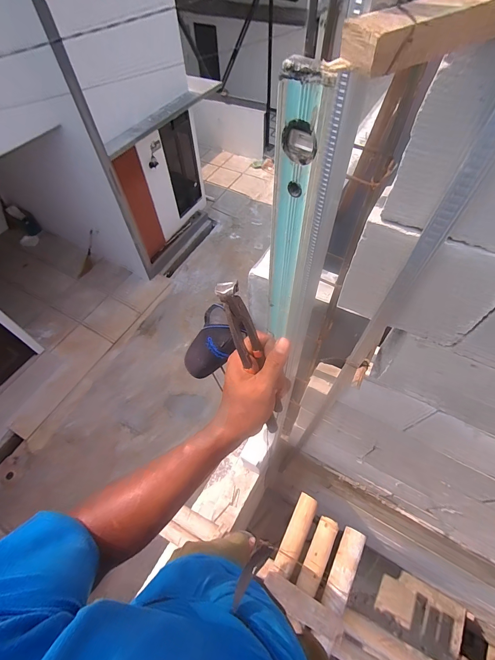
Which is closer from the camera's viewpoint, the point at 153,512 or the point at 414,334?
the point at 153,512

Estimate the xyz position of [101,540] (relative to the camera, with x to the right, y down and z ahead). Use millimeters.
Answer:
(-172, 249, 362)

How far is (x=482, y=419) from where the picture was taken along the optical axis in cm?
64.2

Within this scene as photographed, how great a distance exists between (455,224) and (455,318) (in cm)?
18.3

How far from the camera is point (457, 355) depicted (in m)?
0.540

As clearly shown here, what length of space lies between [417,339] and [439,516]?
1.080m

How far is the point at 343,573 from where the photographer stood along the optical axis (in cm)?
117.8

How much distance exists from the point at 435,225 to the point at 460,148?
0.088m

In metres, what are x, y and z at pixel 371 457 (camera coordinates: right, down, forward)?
(0.457, 0.469, 1.127)

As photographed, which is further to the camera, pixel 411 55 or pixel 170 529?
pixel 170 529

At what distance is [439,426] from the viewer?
29.43 inches

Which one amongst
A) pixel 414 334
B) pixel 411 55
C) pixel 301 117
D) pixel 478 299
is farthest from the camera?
pixel 414 334

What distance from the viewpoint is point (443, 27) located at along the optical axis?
20.3 centimetres

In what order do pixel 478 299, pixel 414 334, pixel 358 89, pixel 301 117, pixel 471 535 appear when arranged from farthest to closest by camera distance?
pixel 471 535
pixel 414 334
pixel 478 299
pixel 301 117
pixel 358 89

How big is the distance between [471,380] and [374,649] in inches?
47.49

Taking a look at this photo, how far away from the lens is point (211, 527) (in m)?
1.343

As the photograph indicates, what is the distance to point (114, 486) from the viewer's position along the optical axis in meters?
0.396

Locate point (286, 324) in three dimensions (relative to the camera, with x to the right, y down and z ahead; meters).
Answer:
(0.071, -0.010, 0.560)

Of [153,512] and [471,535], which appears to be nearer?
[153,512]

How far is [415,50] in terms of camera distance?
0.669 ft

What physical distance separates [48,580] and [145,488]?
12.3cm

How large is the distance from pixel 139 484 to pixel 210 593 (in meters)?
0.205

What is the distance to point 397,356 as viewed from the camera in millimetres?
627
